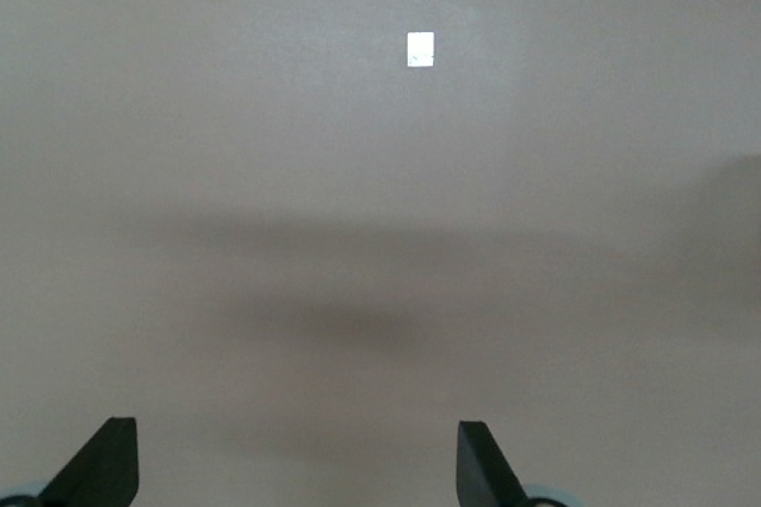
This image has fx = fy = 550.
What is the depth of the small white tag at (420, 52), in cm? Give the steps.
Physical size ≈ 3.1 cm
Opposite edges: (420, 32), (420, 67)
Size in the image = 67 - 32 = 35 px
Distance = focal length × physical size / size in the image = 550 × 3.1 / 35 = 48.7 cm
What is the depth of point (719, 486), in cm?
57.1
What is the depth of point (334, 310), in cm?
55.3
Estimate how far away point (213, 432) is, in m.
0.588
